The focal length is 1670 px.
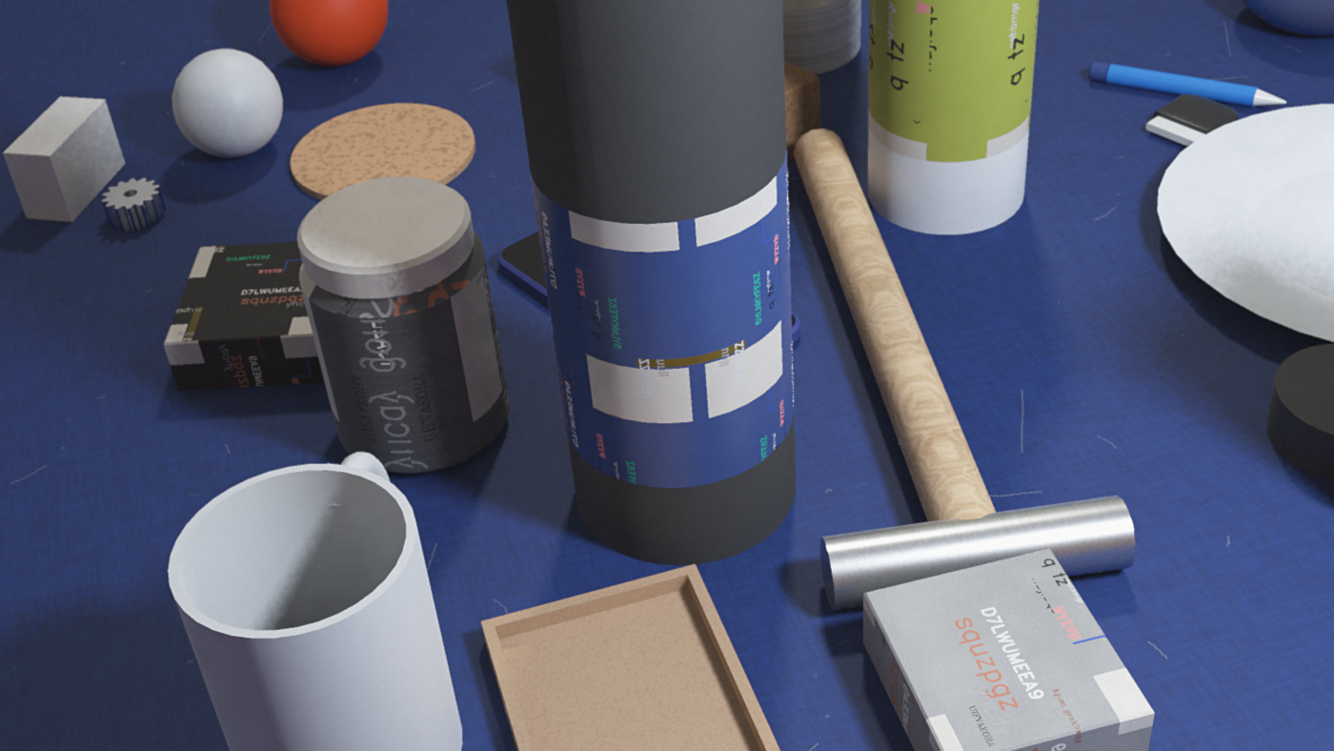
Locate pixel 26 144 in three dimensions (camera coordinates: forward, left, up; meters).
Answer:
(0.843, 0.324, 0.117)

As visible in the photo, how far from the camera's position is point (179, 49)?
3.289ft

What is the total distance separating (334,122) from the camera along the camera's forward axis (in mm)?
911

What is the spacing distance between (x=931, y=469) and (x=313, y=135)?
430 millimetres

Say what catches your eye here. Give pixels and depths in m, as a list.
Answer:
- jar (404, 323): 0.631 m
- box (243, 320): 0.731 m

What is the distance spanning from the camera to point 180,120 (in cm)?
86.9

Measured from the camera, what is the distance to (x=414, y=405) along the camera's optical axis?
2.150 feet

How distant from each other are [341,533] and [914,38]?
0.346 m

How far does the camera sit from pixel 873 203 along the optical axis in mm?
815

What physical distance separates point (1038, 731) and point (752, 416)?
15.0cm

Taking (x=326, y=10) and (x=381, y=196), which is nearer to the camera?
(x=381, y=196)

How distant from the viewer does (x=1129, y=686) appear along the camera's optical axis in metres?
0.539

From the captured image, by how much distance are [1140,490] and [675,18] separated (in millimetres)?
282

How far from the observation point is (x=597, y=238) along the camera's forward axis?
0.546m

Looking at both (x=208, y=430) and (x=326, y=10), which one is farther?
(x=326, y=10)

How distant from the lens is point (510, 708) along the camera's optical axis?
571 millimetres

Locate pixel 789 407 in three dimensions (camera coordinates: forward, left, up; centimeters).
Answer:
(62.4, -4.6, -1.2)

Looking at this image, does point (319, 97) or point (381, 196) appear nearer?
point (381, 196)
